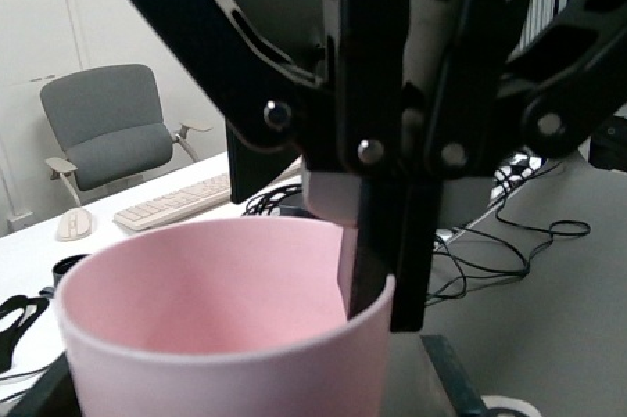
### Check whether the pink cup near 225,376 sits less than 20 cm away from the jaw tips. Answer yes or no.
Yes

